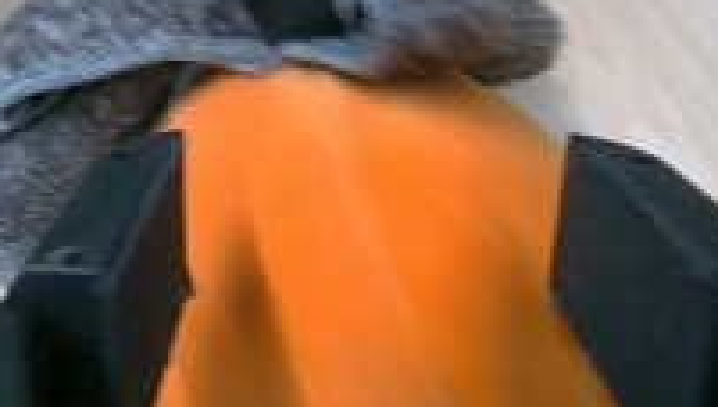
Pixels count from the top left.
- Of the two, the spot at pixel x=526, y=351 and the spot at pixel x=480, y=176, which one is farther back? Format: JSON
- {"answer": "spot at pixel x=480, y=176"}
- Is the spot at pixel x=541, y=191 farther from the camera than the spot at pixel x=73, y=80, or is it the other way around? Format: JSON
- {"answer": "spot at pixel x=73, y=80"}
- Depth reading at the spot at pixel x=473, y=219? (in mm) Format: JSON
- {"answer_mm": 115}
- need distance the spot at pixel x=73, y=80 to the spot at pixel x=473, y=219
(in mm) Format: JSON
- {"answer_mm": 93}
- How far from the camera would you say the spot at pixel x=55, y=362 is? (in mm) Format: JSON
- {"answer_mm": 69}
